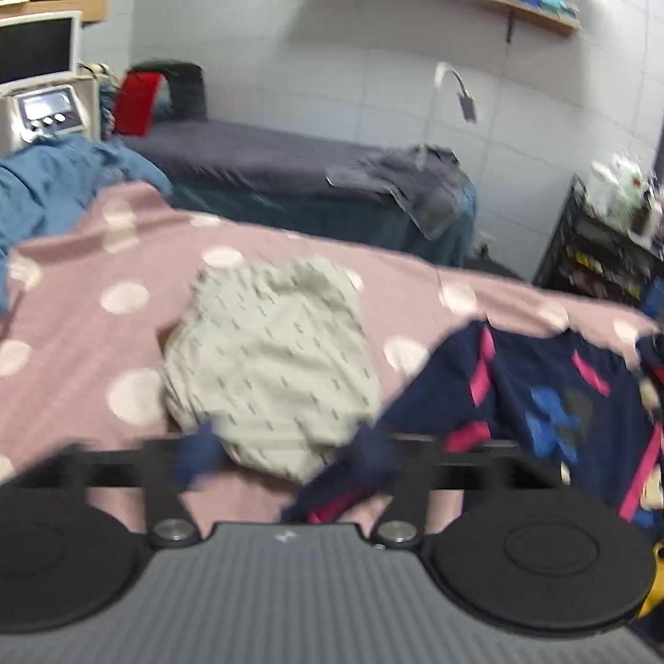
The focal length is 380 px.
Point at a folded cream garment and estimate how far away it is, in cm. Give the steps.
Location: (276, 358)
Opposite edges: (161, 376), (373, 367)
Size in pixels = √((373 - 161)² + (376 - 367)²) = 212 px
Physical size ≈ 21.4 cm
Depth = focal length · physical size / size in pixels = 380 · 21.4 / 212 = 38.4 cm
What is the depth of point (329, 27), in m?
1.331
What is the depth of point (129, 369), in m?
0.402
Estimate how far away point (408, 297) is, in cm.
59.6
